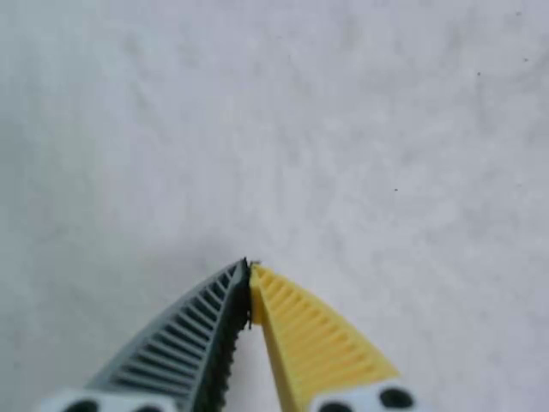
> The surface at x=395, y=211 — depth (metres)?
~0.143m
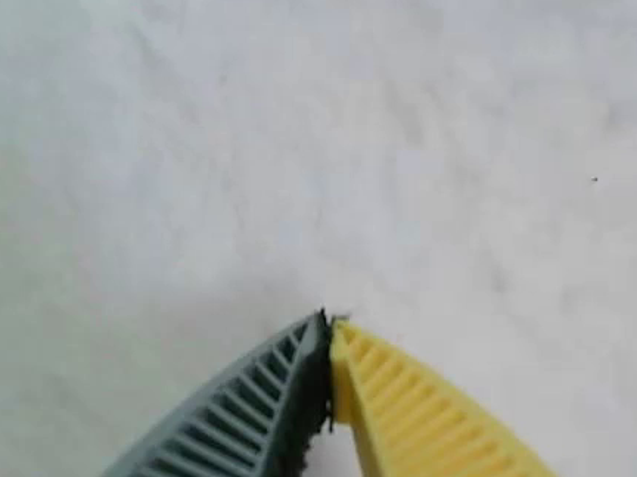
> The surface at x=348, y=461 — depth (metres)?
~0.138m
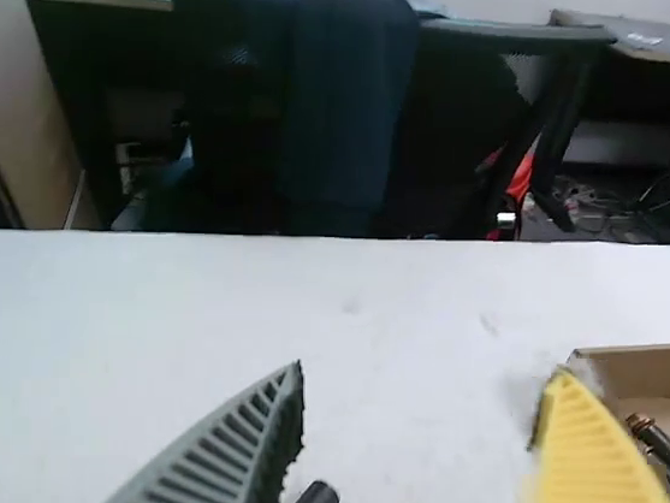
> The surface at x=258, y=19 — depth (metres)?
~0.606m
